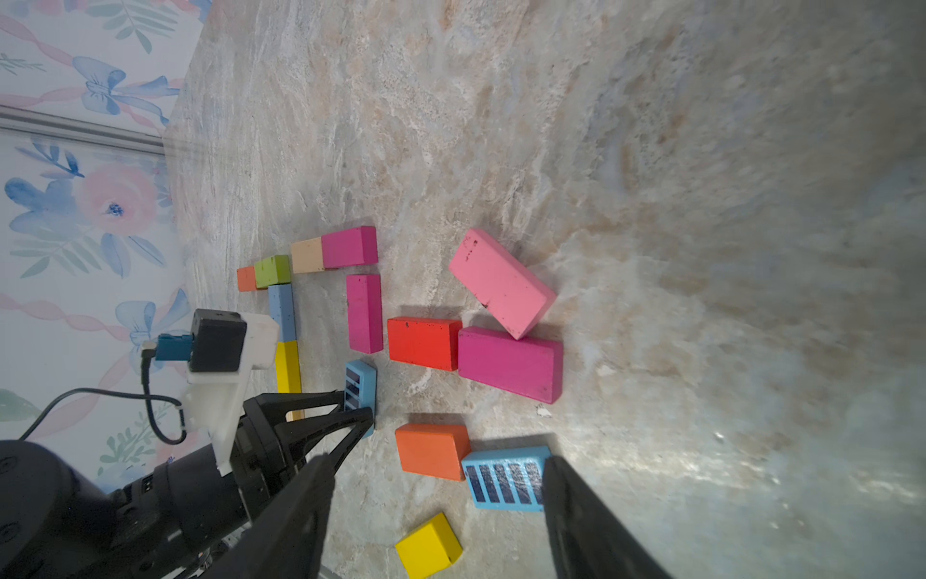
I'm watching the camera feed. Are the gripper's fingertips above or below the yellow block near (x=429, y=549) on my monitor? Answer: Above.
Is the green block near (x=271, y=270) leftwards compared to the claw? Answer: Yes.
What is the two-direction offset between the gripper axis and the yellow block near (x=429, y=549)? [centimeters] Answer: 1.1 centimeters left, then 18.2 centimeters down.
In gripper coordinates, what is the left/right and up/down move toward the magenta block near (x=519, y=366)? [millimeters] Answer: 41 millimeters right, then 29 millimeters down.
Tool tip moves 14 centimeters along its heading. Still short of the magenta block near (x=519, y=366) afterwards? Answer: No.
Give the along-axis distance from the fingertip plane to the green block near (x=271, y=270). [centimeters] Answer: 27.5 centimeters.
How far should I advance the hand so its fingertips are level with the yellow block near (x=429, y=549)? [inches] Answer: 2.9 inches.
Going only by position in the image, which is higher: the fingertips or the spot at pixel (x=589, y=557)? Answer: The fingertips.
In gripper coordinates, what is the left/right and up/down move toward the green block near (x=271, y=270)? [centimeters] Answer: 19.7 centimeters left, then 5.8 centimeters down.
